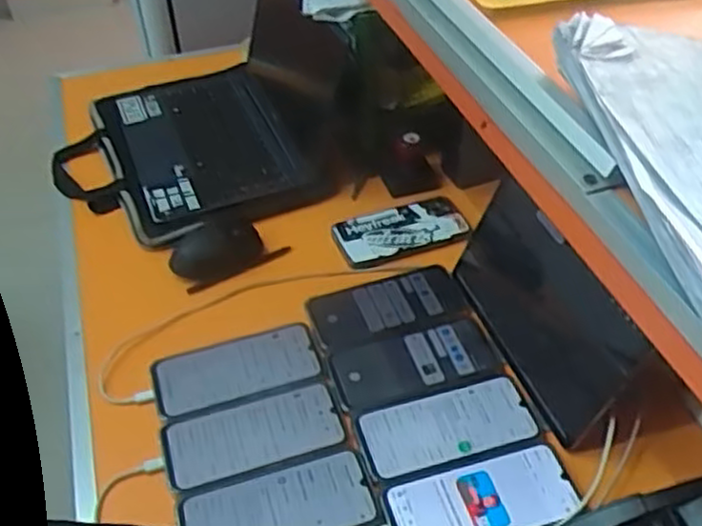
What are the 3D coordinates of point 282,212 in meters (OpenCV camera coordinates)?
(-0.087, -0.065, 0.949)

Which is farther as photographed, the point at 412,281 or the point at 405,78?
the point at 405,78

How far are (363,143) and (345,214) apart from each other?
5.53 inches

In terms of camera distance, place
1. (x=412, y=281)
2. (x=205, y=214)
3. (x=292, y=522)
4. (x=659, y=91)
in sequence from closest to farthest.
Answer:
1. (x=659, y=91)
2. (x=292, y=522)
3. (x=412, y=281)
4. (x=205, y=214)

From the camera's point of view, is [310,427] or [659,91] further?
[310,427]

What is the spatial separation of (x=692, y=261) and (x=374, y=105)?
0.690 meters

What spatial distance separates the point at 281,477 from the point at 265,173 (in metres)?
0.462

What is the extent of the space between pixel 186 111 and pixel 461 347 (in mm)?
607

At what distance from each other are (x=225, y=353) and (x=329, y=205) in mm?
272

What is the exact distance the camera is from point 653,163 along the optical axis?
0.425 meters

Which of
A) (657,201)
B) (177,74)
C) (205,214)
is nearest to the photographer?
(657,201)

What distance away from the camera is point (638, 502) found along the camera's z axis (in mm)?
565

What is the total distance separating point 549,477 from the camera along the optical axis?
67.0 cm

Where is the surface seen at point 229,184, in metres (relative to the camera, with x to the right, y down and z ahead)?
(-0.163, -0.105, 0.991)

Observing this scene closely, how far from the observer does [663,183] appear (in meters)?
0.408

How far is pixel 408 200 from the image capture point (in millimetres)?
971

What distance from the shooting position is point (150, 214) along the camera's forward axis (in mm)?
966

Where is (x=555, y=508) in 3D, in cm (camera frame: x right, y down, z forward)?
(17.9, 21.5, 64.9)

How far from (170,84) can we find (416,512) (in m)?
0.830

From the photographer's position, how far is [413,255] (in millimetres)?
888

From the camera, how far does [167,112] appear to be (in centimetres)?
113.1

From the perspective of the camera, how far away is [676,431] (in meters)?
0.705

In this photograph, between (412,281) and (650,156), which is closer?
(650,156)
